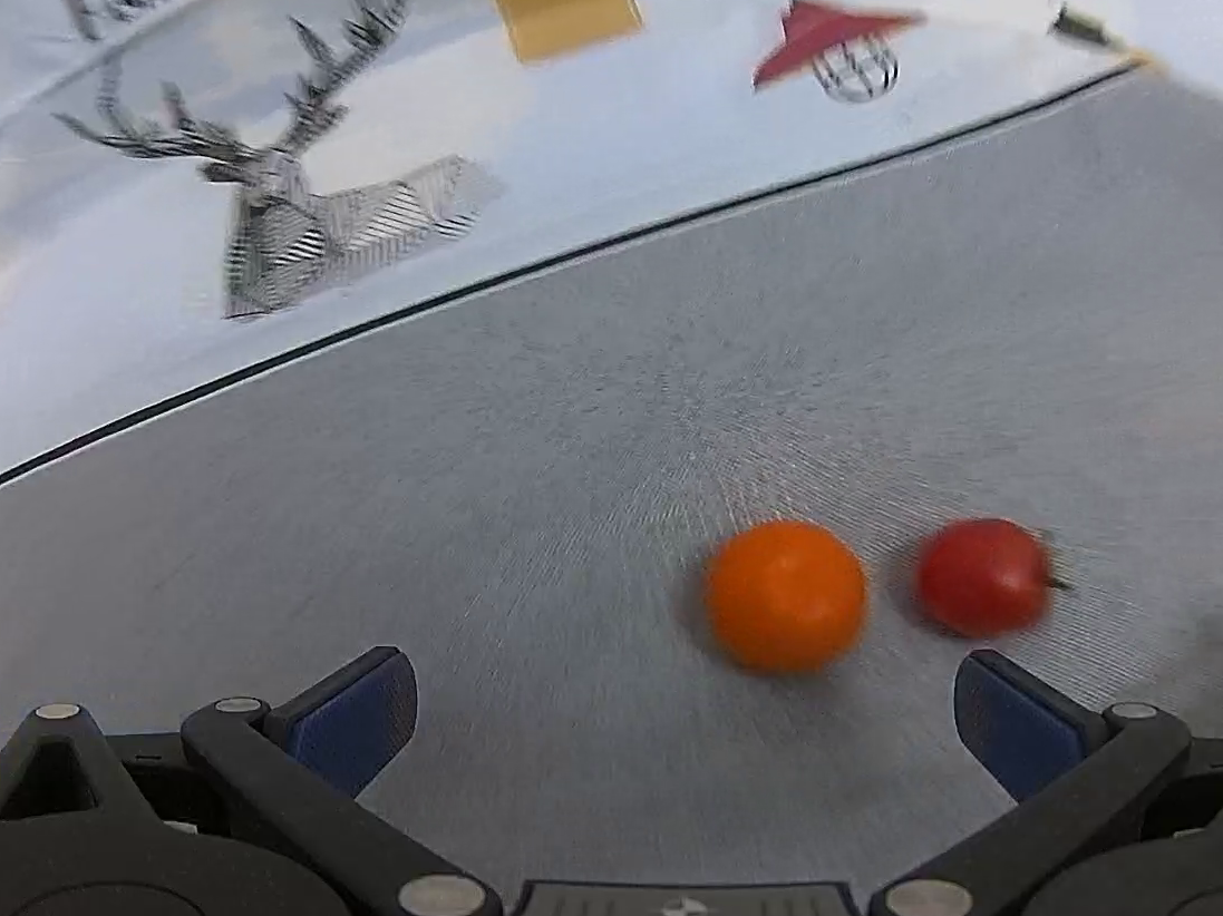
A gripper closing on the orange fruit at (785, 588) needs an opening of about 3.7 cm.
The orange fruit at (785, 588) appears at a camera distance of 18.1 cm.
